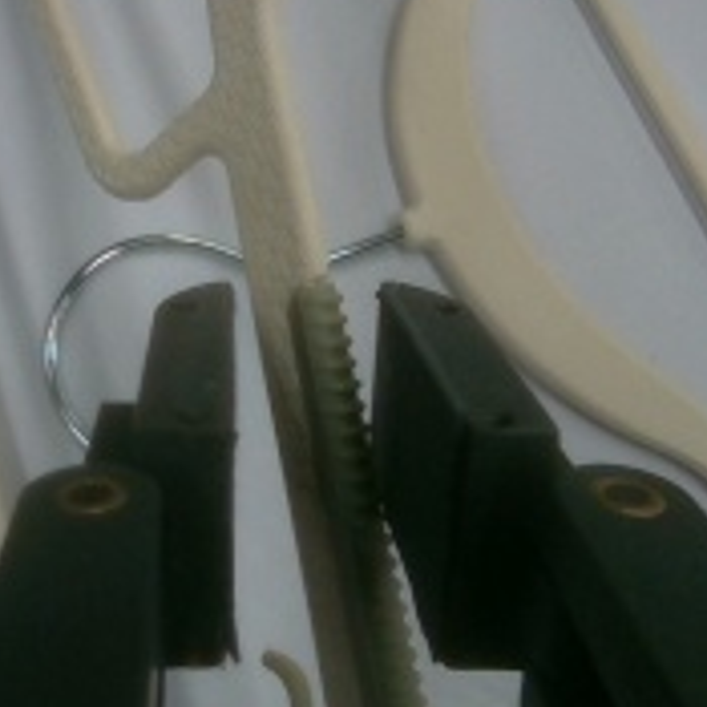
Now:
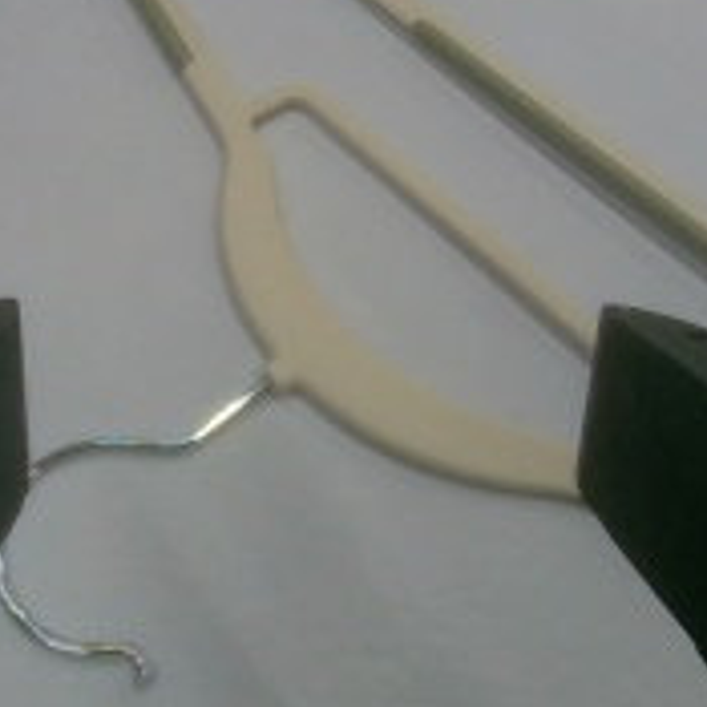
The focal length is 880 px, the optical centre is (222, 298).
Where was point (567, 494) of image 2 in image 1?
[685, 460]
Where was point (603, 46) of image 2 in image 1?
out of view
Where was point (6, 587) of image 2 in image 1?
[53, 366]
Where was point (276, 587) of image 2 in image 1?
hidden
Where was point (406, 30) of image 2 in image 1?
out of view
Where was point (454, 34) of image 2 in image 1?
out of view
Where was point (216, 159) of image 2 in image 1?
out of view
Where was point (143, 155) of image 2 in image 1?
out of view
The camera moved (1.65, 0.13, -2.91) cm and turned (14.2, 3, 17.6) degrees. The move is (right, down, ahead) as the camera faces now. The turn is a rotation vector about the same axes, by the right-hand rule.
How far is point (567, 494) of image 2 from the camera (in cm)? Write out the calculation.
Same point in image 1: (685, 460)
Lens distortion: small
Corrected for the turn = (685, 460) rotated by (-14.2, -3, -17.6) degrees = (714, 538)
Parallax in x = 714 - 567 = 147 px
Pixels from centre = 714 - 222 = 492 px
Depth = (focal length · move right - pixels from centre · move ahead) / parallax = (880 · 1.65 - 492 · (-2.91)) / 147 = (1452 - (-1431.72)) / 147 = 2883.72 / 147 = 19.6 cm
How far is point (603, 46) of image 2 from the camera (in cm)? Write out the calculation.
Same point in image 1: out of view, so can't triangulate
Estimated depth ≈ 28.7 cm
